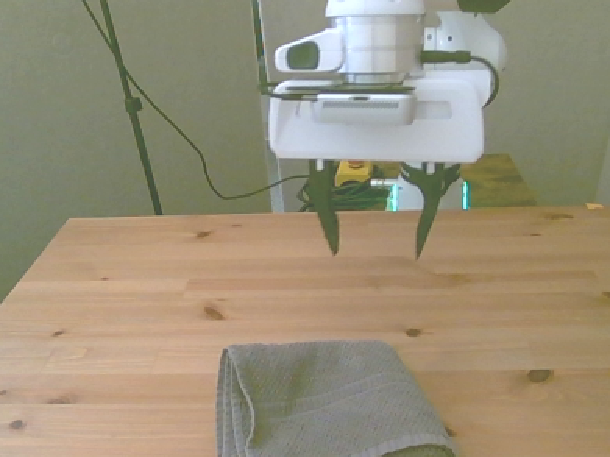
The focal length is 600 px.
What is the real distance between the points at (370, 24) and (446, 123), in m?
0.106
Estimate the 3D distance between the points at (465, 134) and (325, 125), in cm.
12.6
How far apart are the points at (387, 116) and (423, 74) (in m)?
0.047
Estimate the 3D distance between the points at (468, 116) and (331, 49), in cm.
13.0
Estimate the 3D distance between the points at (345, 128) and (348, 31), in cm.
8.6
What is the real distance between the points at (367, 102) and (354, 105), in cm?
1.2
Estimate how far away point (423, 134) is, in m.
0.532
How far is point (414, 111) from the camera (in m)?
0.529
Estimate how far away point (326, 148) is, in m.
0.555
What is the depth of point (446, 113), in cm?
52.4
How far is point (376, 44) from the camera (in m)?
0.491
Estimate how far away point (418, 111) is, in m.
0.528
